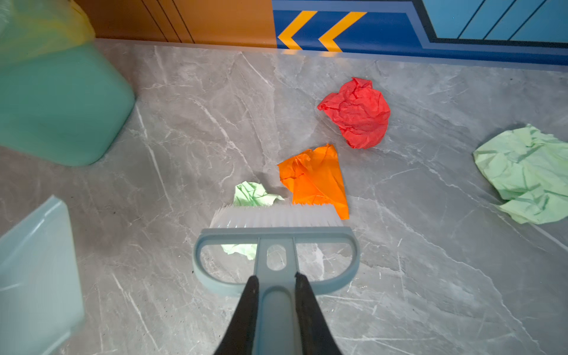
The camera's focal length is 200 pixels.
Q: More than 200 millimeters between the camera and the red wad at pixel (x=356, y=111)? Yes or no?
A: yes
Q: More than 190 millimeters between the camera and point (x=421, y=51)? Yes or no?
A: yes
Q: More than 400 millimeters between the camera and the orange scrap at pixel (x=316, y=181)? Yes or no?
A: no
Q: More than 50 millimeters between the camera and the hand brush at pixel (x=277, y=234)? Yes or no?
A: yes
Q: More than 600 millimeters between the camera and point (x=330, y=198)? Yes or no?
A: no
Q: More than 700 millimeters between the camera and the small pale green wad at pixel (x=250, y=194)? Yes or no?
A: no
